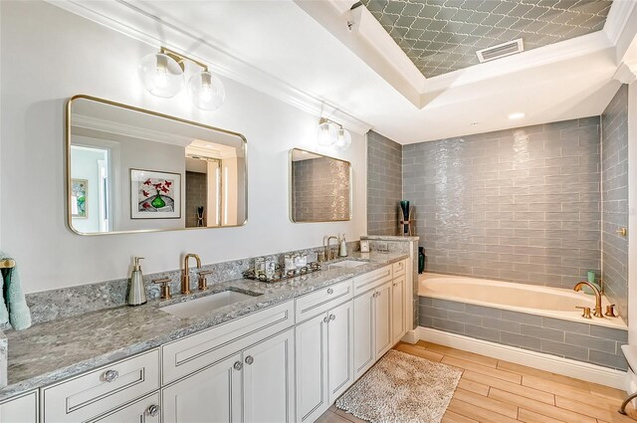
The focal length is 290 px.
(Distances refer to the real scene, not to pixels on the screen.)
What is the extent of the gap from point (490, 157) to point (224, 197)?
3344 mm

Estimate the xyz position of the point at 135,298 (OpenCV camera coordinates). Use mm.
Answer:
(-907, 430, 1438)

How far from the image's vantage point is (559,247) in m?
3.28

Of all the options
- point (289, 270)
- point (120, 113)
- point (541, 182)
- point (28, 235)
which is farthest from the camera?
point (541, 182)

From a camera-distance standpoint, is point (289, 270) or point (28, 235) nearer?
point (28, 235)

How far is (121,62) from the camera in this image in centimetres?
148

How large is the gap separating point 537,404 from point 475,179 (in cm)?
249

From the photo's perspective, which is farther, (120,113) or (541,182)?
(541,182)

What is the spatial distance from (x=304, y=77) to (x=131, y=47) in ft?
3.52

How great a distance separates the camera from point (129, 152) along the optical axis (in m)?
1.55

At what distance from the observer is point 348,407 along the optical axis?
2096 millimetres

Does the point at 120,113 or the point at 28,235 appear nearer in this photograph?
the point at 28,235

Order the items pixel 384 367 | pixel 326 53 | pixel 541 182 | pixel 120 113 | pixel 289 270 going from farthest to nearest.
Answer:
pixel 541 182 → pixel 384 367 → pixel 289 270 → pixel 326 53 → pixel 120 113

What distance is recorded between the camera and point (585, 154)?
123 inches

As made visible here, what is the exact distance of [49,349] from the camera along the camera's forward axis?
0.98 meters

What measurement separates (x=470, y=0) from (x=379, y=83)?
0.72m

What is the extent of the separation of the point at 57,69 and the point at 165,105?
1.54 ft

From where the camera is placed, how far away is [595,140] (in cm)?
308

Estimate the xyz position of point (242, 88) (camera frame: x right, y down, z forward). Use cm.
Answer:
(-54, -88, 206)

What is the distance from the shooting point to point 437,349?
3.03m

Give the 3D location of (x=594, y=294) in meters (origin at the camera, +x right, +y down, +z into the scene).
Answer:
(2.73, 0.82, 2.86)

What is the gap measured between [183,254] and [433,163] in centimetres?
350

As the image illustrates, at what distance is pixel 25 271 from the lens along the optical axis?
3.90 ft
